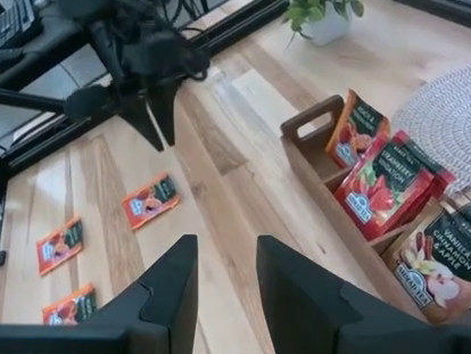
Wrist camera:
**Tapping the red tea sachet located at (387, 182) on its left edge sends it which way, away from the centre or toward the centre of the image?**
Away from the centre

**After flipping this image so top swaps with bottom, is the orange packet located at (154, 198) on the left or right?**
Left

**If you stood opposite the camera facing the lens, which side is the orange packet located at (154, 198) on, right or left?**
Right

